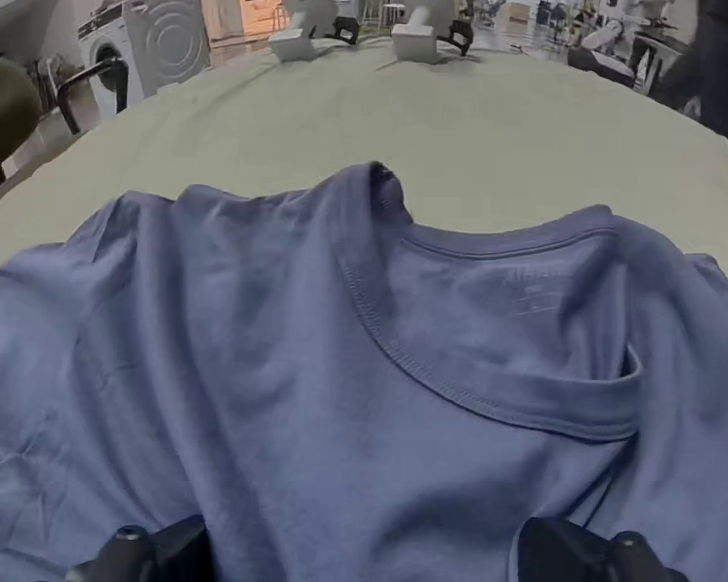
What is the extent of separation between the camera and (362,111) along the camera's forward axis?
28.8 centimetres

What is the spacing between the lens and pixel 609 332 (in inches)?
5.64

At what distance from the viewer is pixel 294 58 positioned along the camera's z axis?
0.543 m

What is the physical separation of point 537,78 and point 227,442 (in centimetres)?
60.2

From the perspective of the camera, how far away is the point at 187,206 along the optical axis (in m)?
0.209

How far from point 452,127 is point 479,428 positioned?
9.03 inches

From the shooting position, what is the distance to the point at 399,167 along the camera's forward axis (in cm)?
20.9

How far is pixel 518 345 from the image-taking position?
0.472 ft

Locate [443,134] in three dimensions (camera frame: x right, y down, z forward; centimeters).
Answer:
(5.6, -11.7, 25.0)

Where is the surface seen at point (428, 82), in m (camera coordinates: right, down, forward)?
(0.069, -0.240, 0.368)

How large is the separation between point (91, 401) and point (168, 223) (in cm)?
11.0

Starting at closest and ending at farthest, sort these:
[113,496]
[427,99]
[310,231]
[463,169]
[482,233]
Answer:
[113,496] < [482,233] < [310,231] < [463,169] < [427,99]

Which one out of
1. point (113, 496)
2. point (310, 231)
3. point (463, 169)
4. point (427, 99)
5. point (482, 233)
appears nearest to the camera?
point (113, 496)

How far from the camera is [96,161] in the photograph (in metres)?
0.293

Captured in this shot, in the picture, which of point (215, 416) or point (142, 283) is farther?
point (142, 283)

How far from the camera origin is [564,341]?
0.145m

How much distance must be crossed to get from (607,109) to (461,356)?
1.541 ft

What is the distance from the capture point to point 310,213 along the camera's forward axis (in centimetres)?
19.4

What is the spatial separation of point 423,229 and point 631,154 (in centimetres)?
26.4

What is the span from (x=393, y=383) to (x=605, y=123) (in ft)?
1.297

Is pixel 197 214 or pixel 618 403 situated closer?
pixel 618 403

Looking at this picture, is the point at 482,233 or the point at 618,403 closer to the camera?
the point at 618,403

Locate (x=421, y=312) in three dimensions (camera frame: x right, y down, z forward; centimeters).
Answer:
(2.5, 0.9, 15.9)
